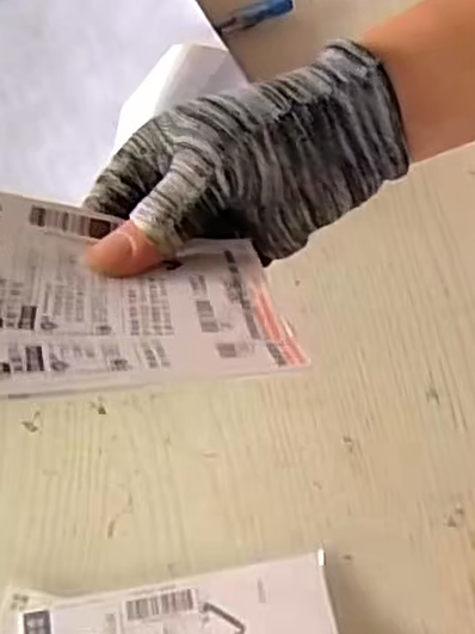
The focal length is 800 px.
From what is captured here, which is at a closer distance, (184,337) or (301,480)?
(184,337)

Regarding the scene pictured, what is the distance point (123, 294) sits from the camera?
0.271 m

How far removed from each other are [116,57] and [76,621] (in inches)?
11.20

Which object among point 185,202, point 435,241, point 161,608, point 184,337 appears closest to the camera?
point 184,337

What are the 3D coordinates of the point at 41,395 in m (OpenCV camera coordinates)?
(-0.053, 0.021, 0.220)

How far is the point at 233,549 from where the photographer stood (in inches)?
14.51

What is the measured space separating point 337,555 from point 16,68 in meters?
0.298

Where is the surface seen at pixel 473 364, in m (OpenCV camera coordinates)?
(0.115, 0.022, 0.411)

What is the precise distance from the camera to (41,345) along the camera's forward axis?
0.240 meters

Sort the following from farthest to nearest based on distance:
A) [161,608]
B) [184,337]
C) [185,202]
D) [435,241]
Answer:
[435,241] → [161,608] → [185,202] → [184,337]

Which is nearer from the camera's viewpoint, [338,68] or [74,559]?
[338,68]

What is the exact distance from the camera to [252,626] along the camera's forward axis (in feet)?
1.168

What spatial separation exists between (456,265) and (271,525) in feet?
0.540

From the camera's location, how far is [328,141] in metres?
0.294

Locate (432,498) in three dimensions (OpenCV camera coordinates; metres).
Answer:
(0.088, 0.080, 0.387)

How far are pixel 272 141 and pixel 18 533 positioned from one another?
0.675ft

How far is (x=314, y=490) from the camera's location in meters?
0.380

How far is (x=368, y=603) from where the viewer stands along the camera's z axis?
36.8 cm

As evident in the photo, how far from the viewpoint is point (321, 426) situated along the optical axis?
15.38 inches

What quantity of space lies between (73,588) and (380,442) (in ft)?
0.498

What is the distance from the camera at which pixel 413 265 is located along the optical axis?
425 mm

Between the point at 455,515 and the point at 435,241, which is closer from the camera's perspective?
the point at 455,515

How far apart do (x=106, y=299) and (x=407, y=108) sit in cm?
14.0
